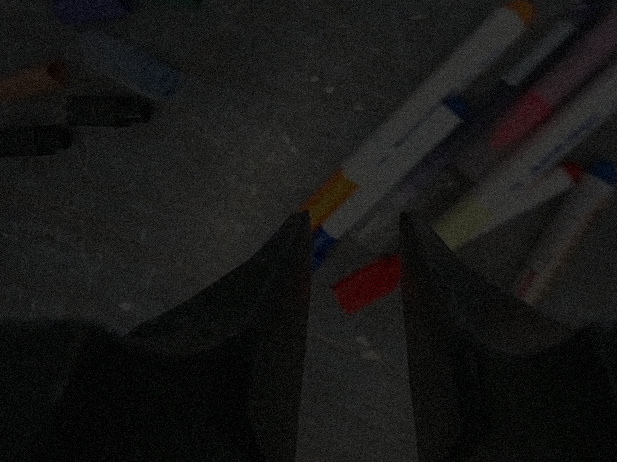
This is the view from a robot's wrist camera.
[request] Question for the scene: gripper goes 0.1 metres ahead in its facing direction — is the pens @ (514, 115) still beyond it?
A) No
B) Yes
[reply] A
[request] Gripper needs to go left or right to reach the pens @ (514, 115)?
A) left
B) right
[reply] B
